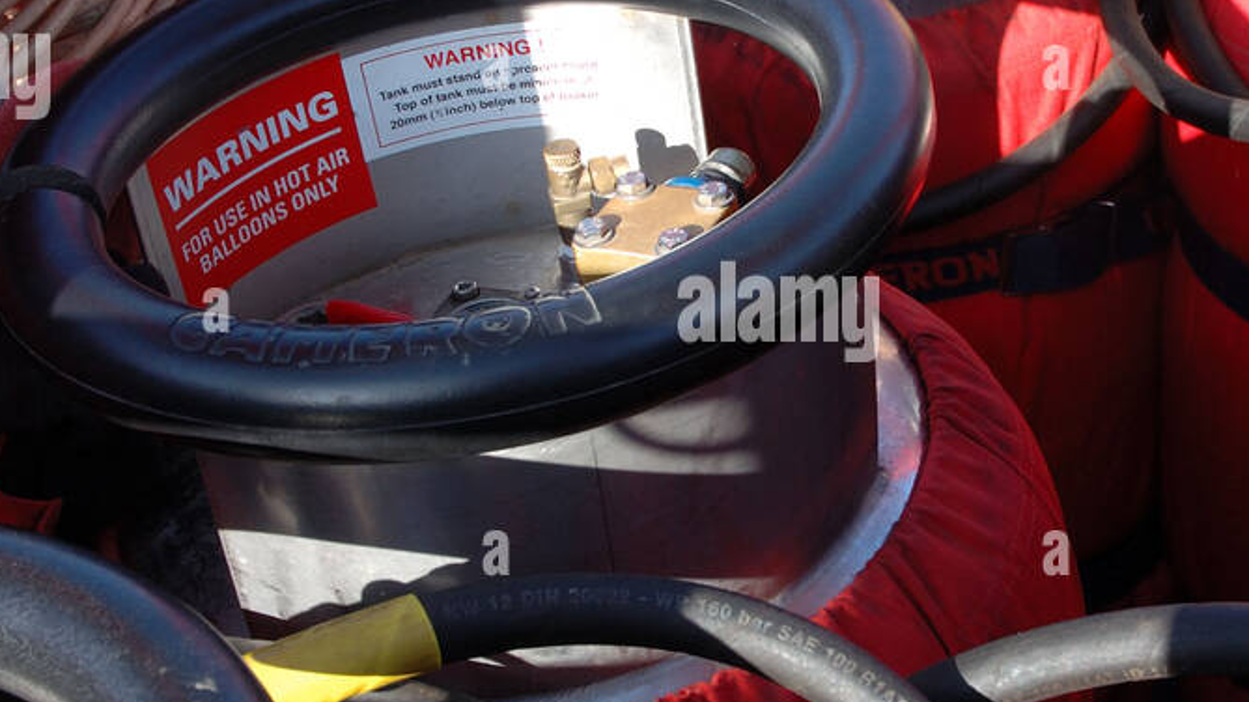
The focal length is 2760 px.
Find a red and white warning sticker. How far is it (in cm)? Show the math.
Position in the image: (396, 111)
Opposite edges: (137, 208), (686, 38)
Apparent size = √((686 - 137)² + (208 - 38)²) = 575 px
Actual size ≈ 23.6 cm
Distance from the camera = focal length × actual size / apparent size = 2760 × 23.6 / 575 = 113.3 cm
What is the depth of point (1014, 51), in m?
1.445
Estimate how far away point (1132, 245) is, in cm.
153.4
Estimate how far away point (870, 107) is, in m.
0.979
